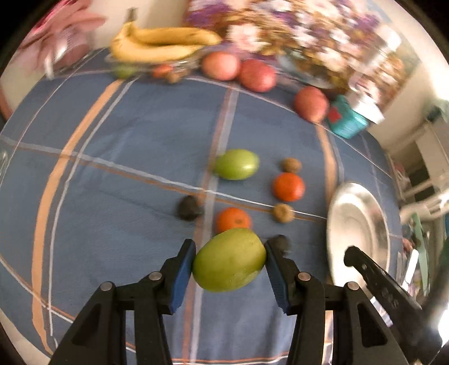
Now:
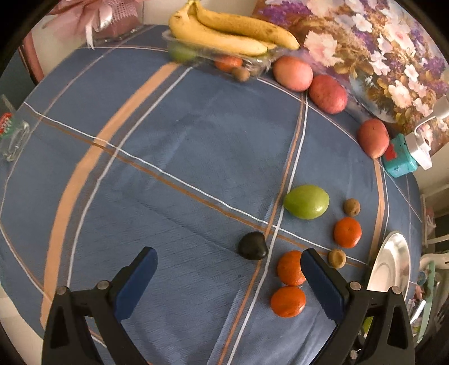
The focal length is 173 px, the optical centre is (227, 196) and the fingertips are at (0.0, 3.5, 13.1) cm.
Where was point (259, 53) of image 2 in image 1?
[184, 56]
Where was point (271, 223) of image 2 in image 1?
[205, 188]
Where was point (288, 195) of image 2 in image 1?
[217, 163]
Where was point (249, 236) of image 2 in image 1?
[183, 201]
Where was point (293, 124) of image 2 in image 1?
[218, 107]
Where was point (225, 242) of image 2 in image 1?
[166, 209]
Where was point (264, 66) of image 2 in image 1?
[190, 65]
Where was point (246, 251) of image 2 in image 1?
[185, 215]
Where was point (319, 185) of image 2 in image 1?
[252, 151]
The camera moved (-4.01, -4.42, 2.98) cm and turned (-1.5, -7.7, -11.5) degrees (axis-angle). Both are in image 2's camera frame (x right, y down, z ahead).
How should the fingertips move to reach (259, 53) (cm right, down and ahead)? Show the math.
Match in image 1: (184, 56)
Lens distortion: too large to triangulate
Estimated depth ≈ 18.2 cm
Right of the camera ≈ 4.7 cm
Down from the camera ≈ -20.7 cm
Offset = (right, down, depth) − fingertips = (4.7, -20.7, 18.2) − (0.0, 3.5, 13.1) = (4.7, -24.2, 5.1) cm
If I closed now, would that point be between the fingertips? no
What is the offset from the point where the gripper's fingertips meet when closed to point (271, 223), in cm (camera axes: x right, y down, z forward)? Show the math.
Match in image 1: (205, 188)
Lens distortion: small
With the camera's turn undone = (205, 188) rotated by (1.5, 7.7, 11.5) degrees = (231, 182)
Shift in y = 182 − 223 = -41 px
Pixels from centre = 182 − 196 = -14 px
Depth = (focal length × move down − pixels from centre × move ahead) ÷ shift = (173 × (-4.42) − (-14) × 2.98) ÷ (-41) = (-764.66 − (-41.72)) ÷ (-41) = -722.94 ÷ (-41) = 17.6 cm
Right of the camera ≈ 4.7 cm
Down from the camera ≈ 2.8 cm
Offset = (right, down, depth) − fingertips = (4.7, 2.8, 17.6) − (0.0, 3.5, 13.1) = (4.7, -0.7, 4.5) cm
If I closed now, would that point be between the fingertips? no
